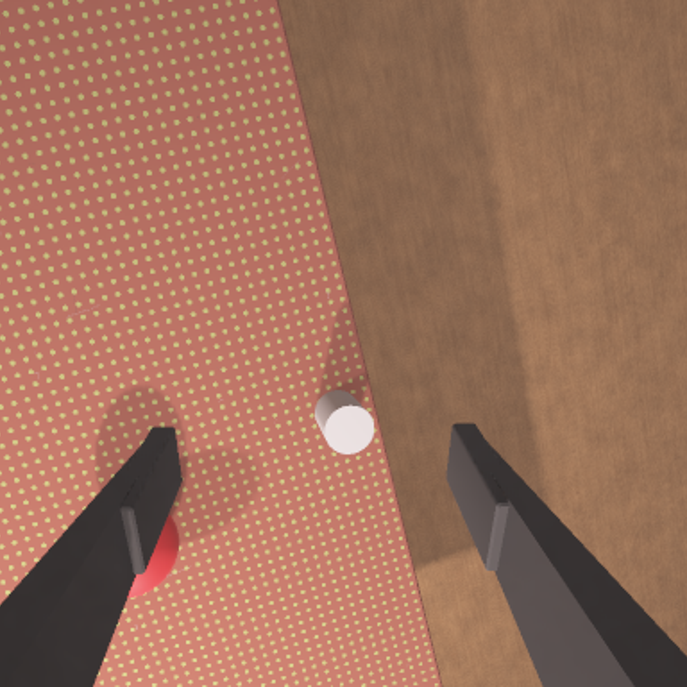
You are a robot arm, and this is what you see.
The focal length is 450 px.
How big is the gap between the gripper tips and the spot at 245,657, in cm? around 38.3 centimetres
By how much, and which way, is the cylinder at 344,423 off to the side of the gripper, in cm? right 2.5 centimetres
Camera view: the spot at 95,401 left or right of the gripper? left
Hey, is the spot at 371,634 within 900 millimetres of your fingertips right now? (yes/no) yes
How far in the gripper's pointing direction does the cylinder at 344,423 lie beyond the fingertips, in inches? around 7.4 inches
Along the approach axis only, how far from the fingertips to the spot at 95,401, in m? around 0.205 metres
